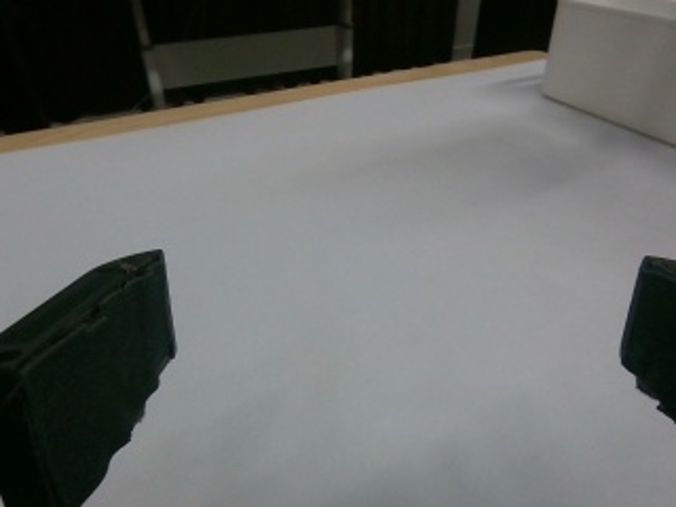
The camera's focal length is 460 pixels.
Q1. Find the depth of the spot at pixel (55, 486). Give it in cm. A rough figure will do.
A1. About 6 cm

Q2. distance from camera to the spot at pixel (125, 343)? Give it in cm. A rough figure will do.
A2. About 8 cm

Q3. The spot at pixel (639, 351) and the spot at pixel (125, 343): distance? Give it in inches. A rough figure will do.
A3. About 4 in

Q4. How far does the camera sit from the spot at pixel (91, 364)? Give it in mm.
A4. About 68 mm

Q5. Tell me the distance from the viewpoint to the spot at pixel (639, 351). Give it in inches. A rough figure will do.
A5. About 3 in

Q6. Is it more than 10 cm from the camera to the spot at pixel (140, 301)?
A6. No

